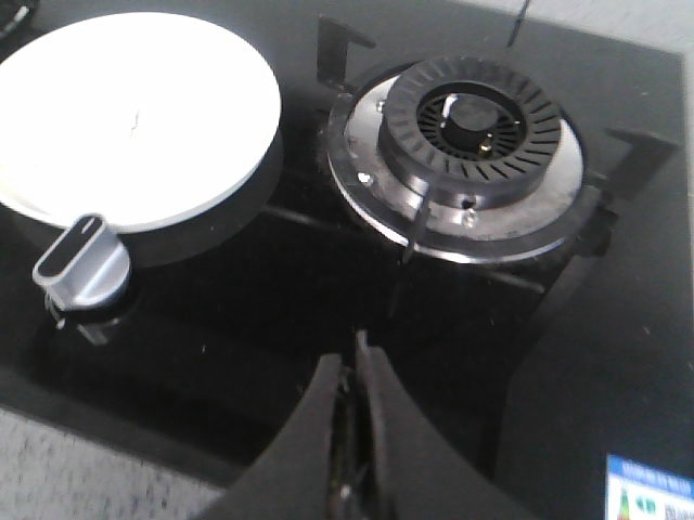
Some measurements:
Seen from the camera, the spot at column 164, row 321 lies at a depth of 28 centimetres.
For the spot at column 415, row 268 versus the spot at column 256, row 453, closer to the camera is the spot at column 256, row 453.
The vector from the spot at column 164, row 321 to the spot at column 350, row 311 has a length of 10 centimetres.
Relative to the camera, the spot at column 153, row 369 sits at a depth of 27 centimetres.
The image puts the spot at column 347, row 345 at a depth of 28 centimetres.
Judging by eye, the spot at column 350, row 311 is 29 centimetres from the camera.
Seen from the camera, the spot at column 54, row 296 lies at a depth of 26 centimetres.
